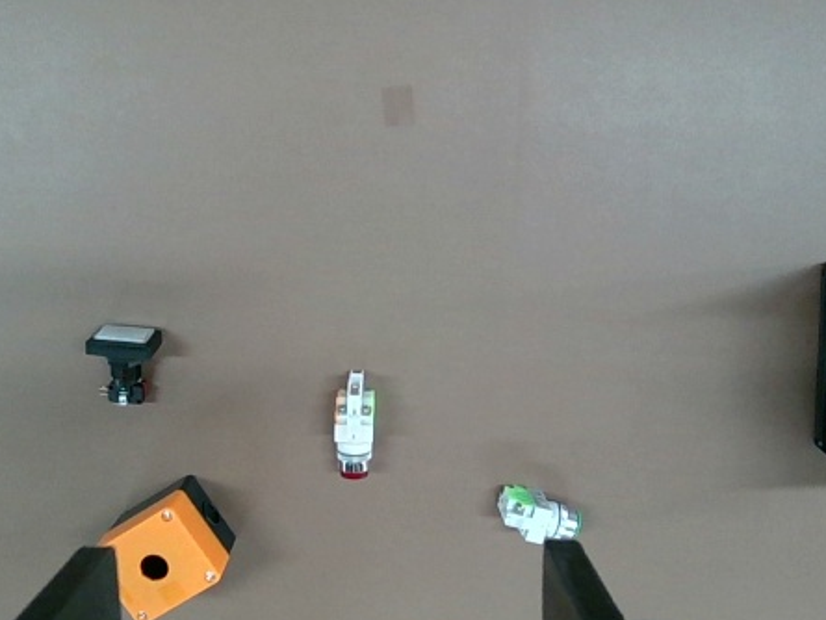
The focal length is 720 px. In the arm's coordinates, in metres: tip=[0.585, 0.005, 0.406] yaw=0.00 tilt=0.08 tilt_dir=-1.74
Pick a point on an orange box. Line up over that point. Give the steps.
Orange box: pixel (171, 541)
Spot straight below the gripper: (374, 280)
Offset right in the picture ≈ -0.155 m
Offset up in the picture ≈ -0.182 m
Picture right, in the arm's axes = (cos(yaw), sin(yaw)) = (cos(0.00), sin(0.00)) = (1.000, 0.000)
Picture up, in the arm's axes = (-sin(yaw), cos(yaw)) = (0.000, 1.000)
Move = offset right × picture right + offset up × picture up = -0.155 × (1.000, 0.000) + (-0.182) × (0.000, 1.000) = (-0.155, -0.182) m
Goal = tip + move = (0.585, 0.005) + (-0.155, -0.182) = (0.430, -0.177) m
Length of the move = √((-0.155)² + (-0.182)²) = 0.239 m
Lined up before moving (within 0.02 m)? 0.239 ≥ 0.02, so no
